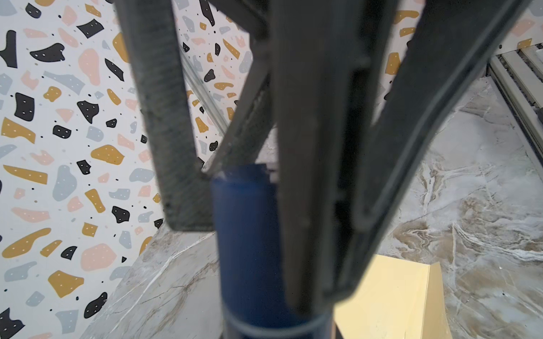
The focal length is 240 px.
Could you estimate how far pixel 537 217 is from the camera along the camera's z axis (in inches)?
9.93

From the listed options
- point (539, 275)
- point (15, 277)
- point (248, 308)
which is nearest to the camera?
point (248, 308)

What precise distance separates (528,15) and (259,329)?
0.697 meters

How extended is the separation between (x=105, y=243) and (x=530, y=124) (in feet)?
2.599

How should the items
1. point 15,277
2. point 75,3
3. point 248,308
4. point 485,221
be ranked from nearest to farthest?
point 248,308, point 485,221, point 15,277, point 75,3

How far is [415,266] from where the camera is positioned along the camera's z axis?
0.273 m

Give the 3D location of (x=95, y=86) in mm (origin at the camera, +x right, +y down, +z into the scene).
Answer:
(-378, -167, 558)

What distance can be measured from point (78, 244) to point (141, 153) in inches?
8.89

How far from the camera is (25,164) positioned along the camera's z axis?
0.449 meters

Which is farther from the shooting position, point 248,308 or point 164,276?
point 164,276

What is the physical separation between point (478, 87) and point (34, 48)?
83.4cm

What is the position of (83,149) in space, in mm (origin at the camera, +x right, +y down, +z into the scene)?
(-385, -36, 523)

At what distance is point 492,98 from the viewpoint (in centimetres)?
41.5

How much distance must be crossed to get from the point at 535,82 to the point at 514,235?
0.312 m

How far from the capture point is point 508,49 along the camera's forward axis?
0.484m

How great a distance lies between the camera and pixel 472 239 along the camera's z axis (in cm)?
26.5

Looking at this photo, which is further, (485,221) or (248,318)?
(485,221)

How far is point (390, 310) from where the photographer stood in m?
0.251

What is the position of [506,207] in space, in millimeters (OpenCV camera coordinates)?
(286, 44, 274)

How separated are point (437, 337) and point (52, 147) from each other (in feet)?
2.170

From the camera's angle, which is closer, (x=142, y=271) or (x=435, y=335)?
(x=435, y=335)

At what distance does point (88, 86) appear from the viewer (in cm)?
54.7

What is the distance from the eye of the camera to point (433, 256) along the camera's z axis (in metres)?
0.272
